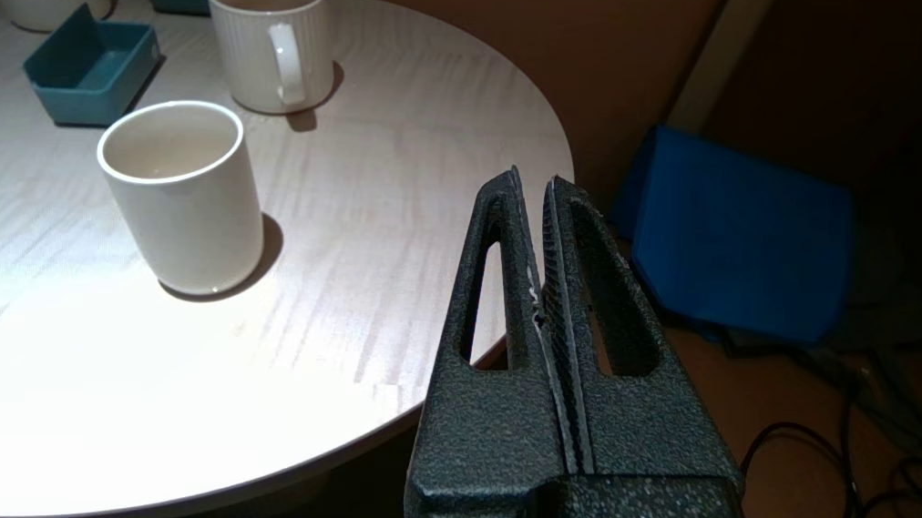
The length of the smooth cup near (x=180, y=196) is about 11.7 cm.
